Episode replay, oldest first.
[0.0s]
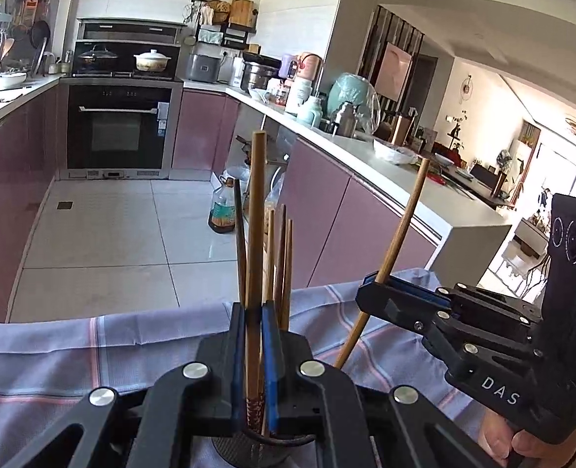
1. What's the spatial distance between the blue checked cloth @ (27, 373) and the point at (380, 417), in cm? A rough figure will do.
33 centimetres.
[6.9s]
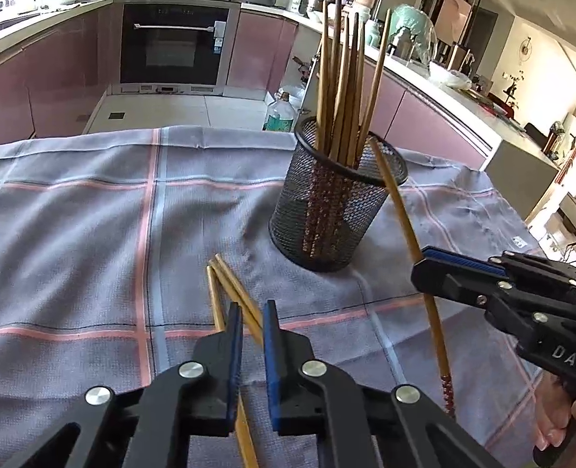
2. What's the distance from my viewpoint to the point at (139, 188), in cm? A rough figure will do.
25 centimetres.
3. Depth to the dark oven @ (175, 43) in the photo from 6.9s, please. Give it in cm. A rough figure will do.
179 centimetres.
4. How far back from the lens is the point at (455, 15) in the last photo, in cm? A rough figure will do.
261 centimetres.
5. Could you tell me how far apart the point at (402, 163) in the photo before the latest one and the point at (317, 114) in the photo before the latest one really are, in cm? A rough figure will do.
57 centimetres.
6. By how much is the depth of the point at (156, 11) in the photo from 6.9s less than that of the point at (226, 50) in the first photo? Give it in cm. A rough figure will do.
78 centimetres.
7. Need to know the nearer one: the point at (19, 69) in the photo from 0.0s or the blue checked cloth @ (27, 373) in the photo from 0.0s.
The blue checked cloth @ (27, 373) in the photo from 0.0s.
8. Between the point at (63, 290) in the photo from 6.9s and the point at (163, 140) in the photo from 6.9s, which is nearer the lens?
The point at (63, 290) in the photo from 6.9s.
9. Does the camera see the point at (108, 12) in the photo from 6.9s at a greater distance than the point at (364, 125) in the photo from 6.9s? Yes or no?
Yes.
